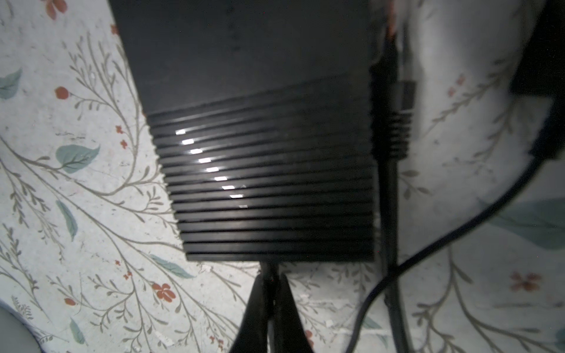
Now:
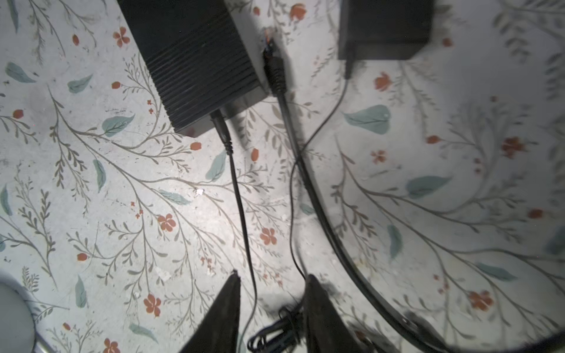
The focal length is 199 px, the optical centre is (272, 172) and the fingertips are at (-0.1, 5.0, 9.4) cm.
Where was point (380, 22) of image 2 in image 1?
out of view
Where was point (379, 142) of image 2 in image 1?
[537, 261]
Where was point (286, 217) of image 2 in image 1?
[332, 323]
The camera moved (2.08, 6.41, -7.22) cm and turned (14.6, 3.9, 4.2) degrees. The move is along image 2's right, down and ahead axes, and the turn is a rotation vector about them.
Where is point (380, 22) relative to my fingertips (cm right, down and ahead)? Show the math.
In image 1: out of view, so can't triangulate
Depth by eye: about 11.8 cm
Right of the camera: about 6.5 cm
Down from the camera: about -8.3 cm
From the fingertips = (right, down, depth) - fingertips = (6.5, -8.3, 11.8) - (-0.1, 5.0, 9.4) = (6.6, -13.3, 2.4) cm
If I closed now, would that point be between the fingertips? no
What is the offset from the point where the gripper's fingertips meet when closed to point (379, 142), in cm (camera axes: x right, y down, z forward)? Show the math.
In image 1: (537, 261)
Lens distortion: small
Corrected for the turn = (537, 261) rotated by (-14.6, -3.9, -4.2) degrees = (543, 297)
Shift in x = 543 - 379 = 164 px
Pixels from centre = 543 - 272 = 271 px
Depth = (focal length * move right - pixels from centre * move ahead) / shift = (199 * 2.08 - 271 * (-7.22)) / 164 = (413.92 - (-1956.62)) / 164 = 2370.54 / 164 = 14.5 cm
Right of the camera: about 7.9 cm
Down from the camera: about -2.0 cm
From the fingertips = (right, down, depth) - fingertips = (7.9, -2.0, 14.5) - (-0.1, 5.0, 9.4) = (8.0, -7.0, 5.1) cm
If I closed now, would that point be between the fingertips? no
